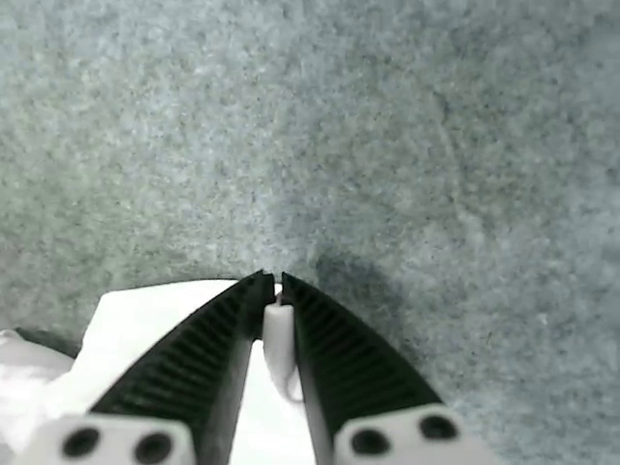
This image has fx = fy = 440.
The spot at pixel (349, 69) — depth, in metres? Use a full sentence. The spot at pixel (349, 69) appears at a camera distance of 0.112 m.
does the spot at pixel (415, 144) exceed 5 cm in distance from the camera yes
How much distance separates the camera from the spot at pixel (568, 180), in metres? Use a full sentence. The distance between the lens and the spot at pixel (568, 180) is 0.107 m.
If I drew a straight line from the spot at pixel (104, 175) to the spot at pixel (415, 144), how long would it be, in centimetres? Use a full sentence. A straight line from the spot at pixel (104, 175) to the spot at pixel (415, 144) would be 10.0 cm long.
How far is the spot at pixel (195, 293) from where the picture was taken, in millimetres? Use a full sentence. In camera coordinates, the spot at pixel (195, 293) has a depth of 142 mm.
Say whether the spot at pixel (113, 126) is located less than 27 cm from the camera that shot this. yes
